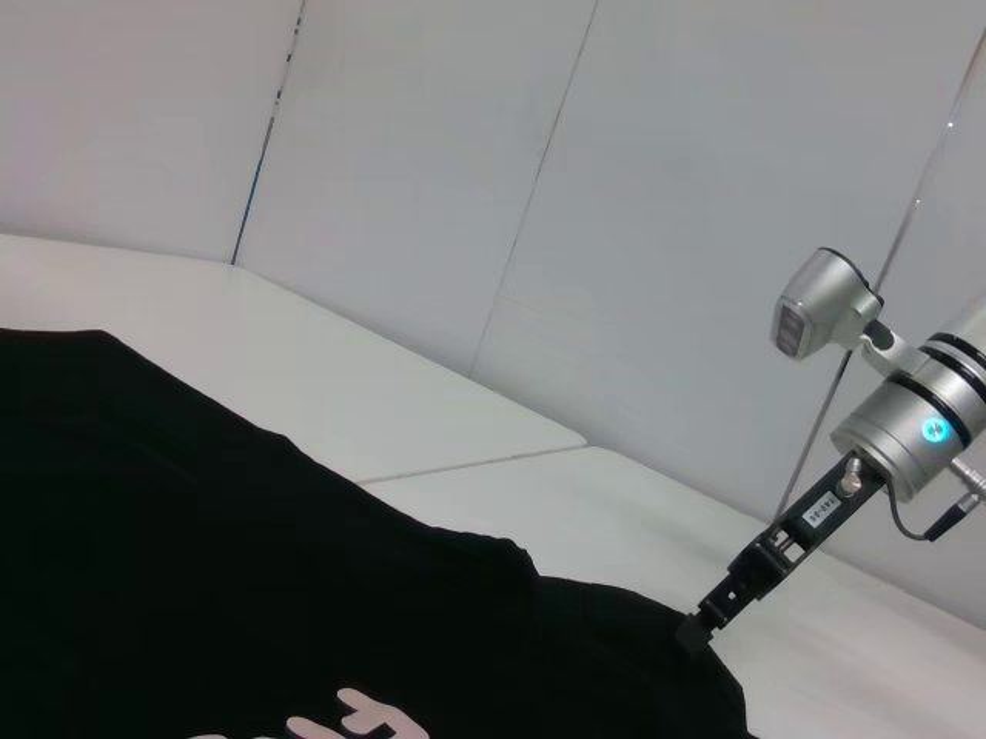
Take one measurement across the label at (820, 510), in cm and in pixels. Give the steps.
Real size ≈ 2.1 cm
Opposite edges: (808, 523), (835, 495)
Size in pixels = √((835 − 808)² + (523 − 495)²) = 39 px
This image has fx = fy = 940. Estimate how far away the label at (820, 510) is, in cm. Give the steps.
Distance from the camera = focal length × real size ÷ size in pixels = 940 × 2.1 ÷ 39 = 50.6 cm
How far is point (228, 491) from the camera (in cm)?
55.8
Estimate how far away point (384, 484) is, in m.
0.671
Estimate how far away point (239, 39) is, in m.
1.073
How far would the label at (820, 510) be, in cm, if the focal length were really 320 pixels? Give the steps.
Distance from the camera = focal length × real size ÷ size in pixels = 320 × 2.1 ÷ 39 = 17.2 cm
